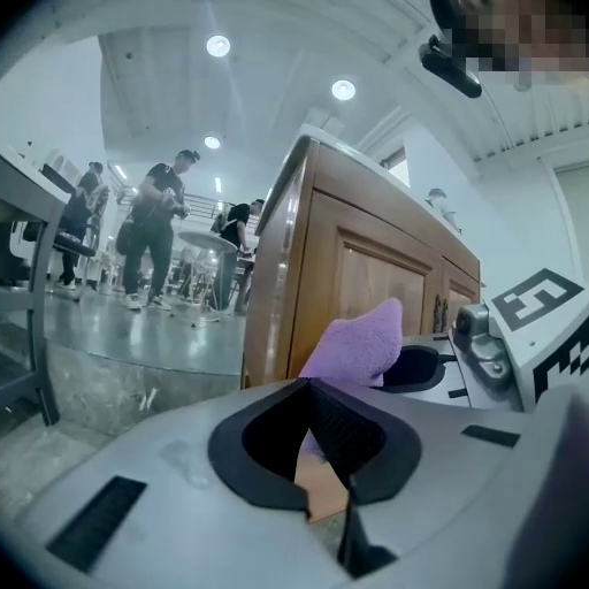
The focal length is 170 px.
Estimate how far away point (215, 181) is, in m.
5.123
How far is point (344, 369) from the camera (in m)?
0.109
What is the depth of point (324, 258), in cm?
17.5
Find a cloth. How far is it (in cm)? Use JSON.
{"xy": [356, 350], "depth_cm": 11.1}
